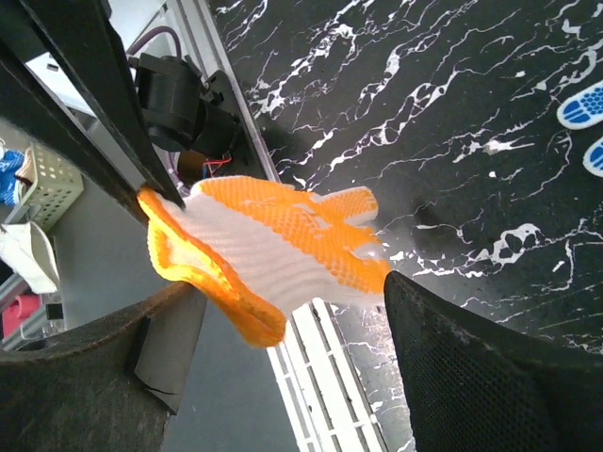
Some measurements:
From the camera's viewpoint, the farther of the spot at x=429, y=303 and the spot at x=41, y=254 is the spot at x=41, y=254.
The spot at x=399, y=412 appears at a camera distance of 338 mm.
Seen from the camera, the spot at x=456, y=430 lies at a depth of 82 mm.
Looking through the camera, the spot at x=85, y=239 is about 663 mm away.
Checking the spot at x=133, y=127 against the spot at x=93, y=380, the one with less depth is the spot at x=93, y=380.
